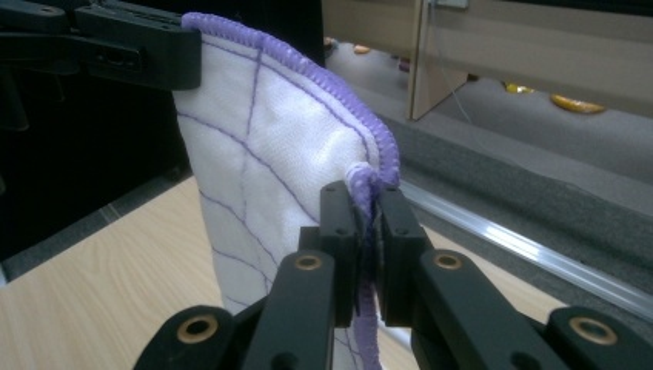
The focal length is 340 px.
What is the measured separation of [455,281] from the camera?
0.063 meters

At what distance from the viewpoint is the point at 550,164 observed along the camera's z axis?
55.99 inches

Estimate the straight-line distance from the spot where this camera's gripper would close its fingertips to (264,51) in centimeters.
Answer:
6.4

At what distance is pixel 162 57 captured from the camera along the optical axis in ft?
0.434

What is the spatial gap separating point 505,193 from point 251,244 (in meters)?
1.379

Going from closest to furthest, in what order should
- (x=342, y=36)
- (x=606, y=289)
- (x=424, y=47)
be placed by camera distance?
(x=606, y=289) → (x=424, y=47) → (x=342, y=36)

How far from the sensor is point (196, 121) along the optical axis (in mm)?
157

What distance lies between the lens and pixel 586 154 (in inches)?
56.84

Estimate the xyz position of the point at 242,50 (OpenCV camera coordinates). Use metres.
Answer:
(-0.031, -0.051, 0.124)

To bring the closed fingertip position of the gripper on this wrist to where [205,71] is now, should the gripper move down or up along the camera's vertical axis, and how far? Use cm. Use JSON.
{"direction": "up", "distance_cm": 5.6}

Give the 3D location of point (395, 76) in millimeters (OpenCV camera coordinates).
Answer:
(446, -700, 2125)

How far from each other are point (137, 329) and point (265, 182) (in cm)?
37.3

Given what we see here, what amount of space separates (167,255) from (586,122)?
192.6cm

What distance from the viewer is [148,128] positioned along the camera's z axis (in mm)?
1036

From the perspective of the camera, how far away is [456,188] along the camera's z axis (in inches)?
53.83

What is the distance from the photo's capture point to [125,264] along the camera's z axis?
1.548 ft

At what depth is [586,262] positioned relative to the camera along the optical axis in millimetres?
1073

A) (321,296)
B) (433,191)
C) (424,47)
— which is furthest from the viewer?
(424,47)

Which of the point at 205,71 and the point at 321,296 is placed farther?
the point at 205,71

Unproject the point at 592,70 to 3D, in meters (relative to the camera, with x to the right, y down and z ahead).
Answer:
(0.906, -0.394, 1.124)

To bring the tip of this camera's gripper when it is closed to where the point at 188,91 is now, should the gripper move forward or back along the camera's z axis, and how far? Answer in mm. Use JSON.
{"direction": "forward", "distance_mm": 39}

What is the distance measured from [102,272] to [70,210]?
0.717 meters

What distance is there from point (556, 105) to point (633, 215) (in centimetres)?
77.5

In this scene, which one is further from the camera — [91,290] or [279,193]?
[91,290]

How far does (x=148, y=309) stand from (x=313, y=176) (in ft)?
1.339

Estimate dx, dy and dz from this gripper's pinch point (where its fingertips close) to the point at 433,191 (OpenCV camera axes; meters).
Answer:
(0.436, 0.015, 1.258)

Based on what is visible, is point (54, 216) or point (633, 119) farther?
point (633, 119)
